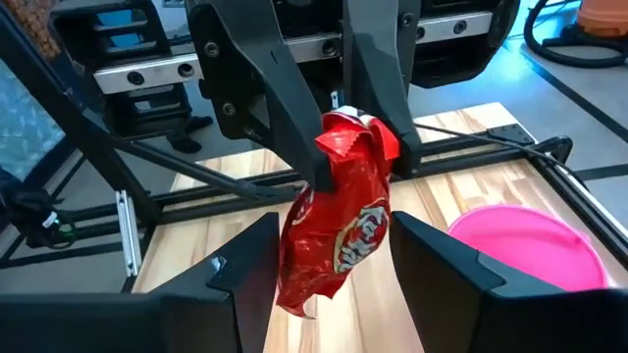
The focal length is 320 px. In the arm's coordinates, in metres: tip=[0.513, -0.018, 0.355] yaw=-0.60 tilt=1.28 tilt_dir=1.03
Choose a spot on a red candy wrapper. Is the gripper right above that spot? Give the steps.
Red candy wrapper: pixel (338, 226)
Going straight down, the gripper lands at: (342, 229)
Gap right in the image ~ 0.000 m
Gap up in the image ~ -0.017 m
Image right, in the arm's axes = (cos(yaw), sin(yaw)) = (cos(-0.60), sin(-0.60)) = (0.825, -0.565)
Image up, in the arm's axes = (-sin(yaw), cos(yaw)) = (0.565, 0.825)
Move = gap right * image right + gap up * image up = 0.000 * (0.825, -0.565) + (-0.017) * (0.565, 0.825) = (-0.010, -0.014) m
Target = tip + move = (0.513, -0.018) + (-0.010, -0.014) = (0.503, -0.032) m
Length of the move = sqrt((-0.010)**2 + (-0.014)**2) = 0.017 m
Lined up (within 0.02 m)? 0.017 < 0.02, so yes
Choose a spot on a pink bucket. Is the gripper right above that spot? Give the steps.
Pink bucket: pixel (524, 244)
Going straight down, the gripper lands at: (342, 229)
Gap right in the image ~ 0.201 m
Gap up in the image ~ 0.183 m, ignoring height (the point only appears below the landing spot because of the viewpoint)
Image right, in the arm's axes = (cos(yaw), sin(yaw)) = (cos(-0.60), sin(-0.60)) = (0.825, -0.565)
Image up, in the arm's axes = (-sin(yaw), cos(yaw)) = (0.565, 0.825)
Move = gap right * image right + gap up * image up = 0.201 * (0.825, -0.565) + 0.183 * (0.565, 0.825) = (0.269, 0.037) m
Target = tip + move = (0.513, -0.018) + (0.269, 0.037) = (0.782, 0.019) m
Length of the move = sqrt(0.269**2 + 0.037**2) = 0.272 m
Lined up (within 0.02 m)? 0.272 >= 0.02, so no
